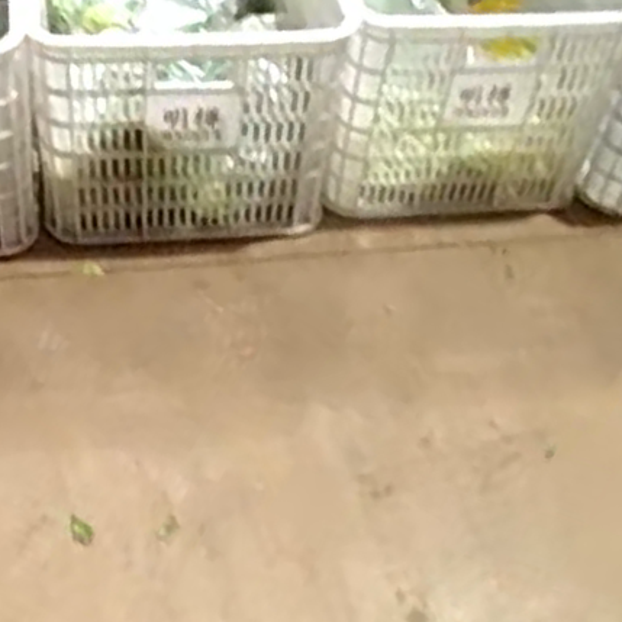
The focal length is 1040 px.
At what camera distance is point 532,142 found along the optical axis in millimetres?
1461

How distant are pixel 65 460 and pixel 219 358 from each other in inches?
8.83

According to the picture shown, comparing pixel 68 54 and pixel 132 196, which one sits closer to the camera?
pixel 68 54

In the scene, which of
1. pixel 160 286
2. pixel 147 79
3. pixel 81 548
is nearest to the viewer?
pixel 81 548

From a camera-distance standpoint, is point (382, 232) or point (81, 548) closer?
point (81, 548)

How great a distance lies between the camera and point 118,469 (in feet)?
3.90

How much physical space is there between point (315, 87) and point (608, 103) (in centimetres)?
44.2

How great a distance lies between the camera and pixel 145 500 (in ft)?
3.82

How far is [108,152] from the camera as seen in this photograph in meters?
1.28

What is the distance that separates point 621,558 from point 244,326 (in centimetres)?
50.6

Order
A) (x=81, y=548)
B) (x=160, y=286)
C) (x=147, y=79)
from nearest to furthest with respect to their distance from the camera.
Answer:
(x=81, y=548)
(x=147, y=79)
(x=160, y=286)

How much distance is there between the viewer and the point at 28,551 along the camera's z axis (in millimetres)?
1099

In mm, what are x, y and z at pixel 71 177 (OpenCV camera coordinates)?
(-305, -170, 1305)

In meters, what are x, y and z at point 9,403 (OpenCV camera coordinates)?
(-0.364, 0.112, 1.243)

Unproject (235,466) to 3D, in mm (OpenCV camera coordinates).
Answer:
(-87, 177, 1206)

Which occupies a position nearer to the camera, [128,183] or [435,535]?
[435,535]

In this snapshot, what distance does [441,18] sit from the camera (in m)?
1.30

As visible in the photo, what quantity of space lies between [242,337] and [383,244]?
255mm

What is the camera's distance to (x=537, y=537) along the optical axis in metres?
1.20

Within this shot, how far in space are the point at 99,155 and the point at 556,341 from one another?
633mm

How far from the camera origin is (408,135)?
4.662ft

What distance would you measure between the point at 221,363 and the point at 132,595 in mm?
308

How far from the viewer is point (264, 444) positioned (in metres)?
1.23
